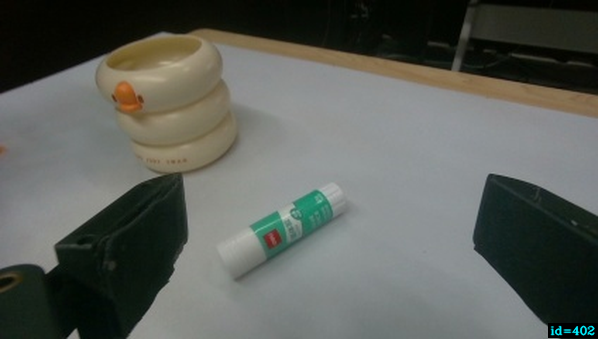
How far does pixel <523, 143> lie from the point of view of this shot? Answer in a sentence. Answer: Pixel <523, 143> sits about 28.4 centimetres away.
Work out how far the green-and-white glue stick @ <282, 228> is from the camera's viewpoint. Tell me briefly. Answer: About 20.4 centimetres.
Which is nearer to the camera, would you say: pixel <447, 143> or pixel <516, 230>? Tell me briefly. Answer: Pixel <516, 230>.
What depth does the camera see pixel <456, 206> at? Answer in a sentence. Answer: The depth is 23.4 centimetres.
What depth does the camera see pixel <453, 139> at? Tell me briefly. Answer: About 29.5 centimetres from the camera.
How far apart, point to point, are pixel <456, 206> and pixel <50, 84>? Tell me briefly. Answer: Around 57.7 centimetres, point to point.
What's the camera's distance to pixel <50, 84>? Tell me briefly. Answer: About 46.7 centimetres.
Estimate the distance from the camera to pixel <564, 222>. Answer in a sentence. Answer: It's about 6.3 centimetres away.
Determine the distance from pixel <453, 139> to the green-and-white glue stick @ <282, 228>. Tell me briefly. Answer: Straight line: 19.6 centimetres.
